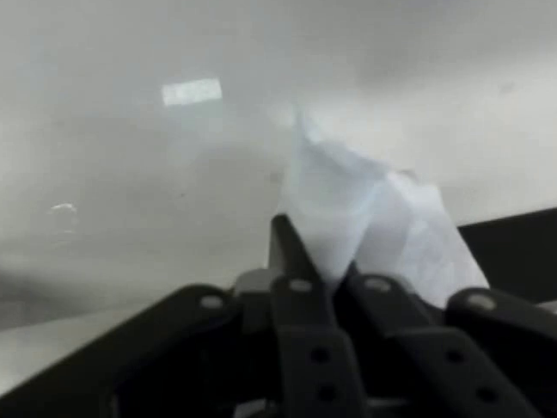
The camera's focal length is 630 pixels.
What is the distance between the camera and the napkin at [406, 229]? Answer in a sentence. From the viewpoint of this photo, the napkin at [406, 229] is 16.7cm away.
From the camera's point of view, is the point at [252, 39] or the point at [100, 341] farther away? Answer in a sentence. Of the two, the point at [100, 341] and the point at [252, 39], the farther is the point at [252, 39].
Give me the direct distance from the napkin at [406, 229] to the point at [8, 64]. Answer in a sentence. From the napkin at [406, 229] to the point at [8, 64] it is 10.7cm.
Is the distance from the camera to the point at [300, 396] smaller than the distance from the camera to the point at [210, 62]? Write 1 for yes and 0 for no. 1
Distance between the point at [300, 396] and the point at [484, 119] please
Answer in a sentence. The distance from the point at [300, 396] to the point at [484, 119] is 13.0cm.
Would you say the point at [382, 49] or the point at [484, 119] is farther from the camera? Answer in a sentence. Looking at the point at [382, 49] and the point at [484, 119], the one further back is the point at [484, 119].
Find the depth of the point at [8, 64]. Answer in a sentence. The camera sees the point at [8, 64] at a depth of 14.3cm.
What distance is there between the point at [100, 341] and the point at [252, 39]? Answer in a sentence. The distance separating the point at [100, 341] and the point at [252, 39] is roughly 8.5cm.
